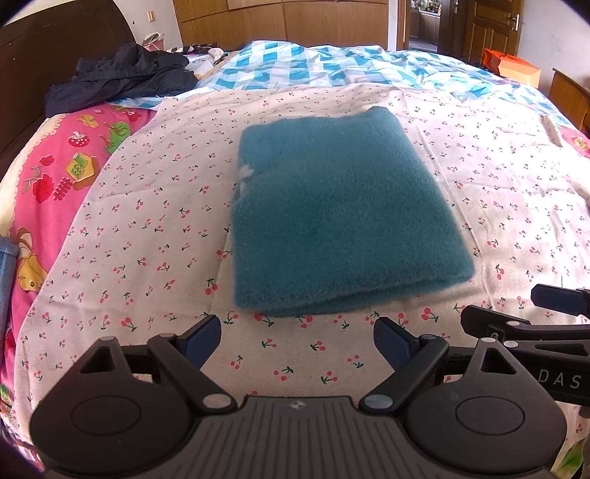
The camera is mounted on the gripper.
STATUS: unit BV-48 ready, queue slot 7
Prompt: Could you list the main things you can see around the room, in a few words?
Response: Folded fuzzy cloth, printed sheets, dark clothing, wooden headboard, gripper

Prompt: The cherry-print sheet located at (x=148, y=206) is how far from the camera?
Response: 33.7 cm

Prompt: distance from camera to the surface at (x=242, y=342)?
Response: 21.4 cm

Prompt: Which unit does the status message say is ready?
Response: Unit BV-48

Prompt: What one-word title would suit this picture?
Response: Bedroom

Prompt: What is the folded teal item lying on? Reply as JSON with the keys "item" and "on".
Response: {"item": "folded teal fuzzy cloth", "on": "white sheet with a small red print"}

